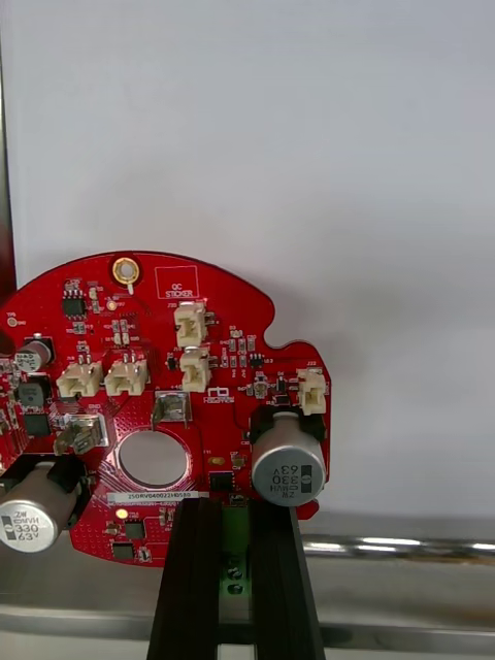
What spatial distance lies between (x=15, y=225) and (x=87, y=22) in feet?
0.186

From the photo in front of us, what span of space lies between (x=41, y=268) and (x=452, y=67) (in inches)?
5.07

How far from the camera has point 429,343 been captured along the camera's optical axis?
0.437ft

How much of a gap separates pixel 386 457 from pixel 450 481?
0.093ft

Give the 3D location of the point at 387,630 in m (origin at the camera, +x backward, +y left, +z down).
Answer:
(-0.132, -0.049, 0.103)

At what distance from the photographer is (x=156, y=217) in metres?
0.117

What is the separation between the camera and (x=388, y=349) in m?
0.133

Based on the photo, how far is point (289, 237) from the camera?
0.396 ft

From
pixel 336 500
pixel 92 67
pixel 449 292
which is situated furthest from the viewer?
pixel 336 500

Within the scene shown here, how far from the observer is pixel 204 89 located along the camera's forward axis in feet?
0.353

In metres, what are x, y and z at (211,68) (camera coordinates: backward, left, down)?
(-0.106, 0.007, -0.066)

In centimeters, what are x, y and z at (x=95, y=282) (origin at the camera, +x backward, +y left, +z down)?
(-9.5, 3.3, -0.9)

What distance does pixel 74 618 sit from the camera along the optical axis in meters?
0.123

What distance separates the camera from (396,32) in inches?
4.16

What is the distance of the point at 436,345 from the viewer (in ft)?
0.439

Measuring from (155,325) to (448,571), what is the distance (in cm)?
14.4

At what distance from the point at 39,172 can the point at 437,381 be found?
14.1 centimetres

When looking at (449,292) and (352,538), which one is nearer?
(449,292)

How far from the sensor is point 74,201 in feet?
0.377

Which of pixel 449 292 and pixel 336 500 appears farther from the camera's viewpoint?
pixel 336 500

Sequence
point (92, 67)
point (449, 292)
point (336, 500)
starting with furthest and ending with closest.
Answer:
1. point (336, 500)
2. point (449, 292)
3. point (92, 67)

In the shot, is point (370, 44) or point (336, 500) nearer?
point (370, 44)
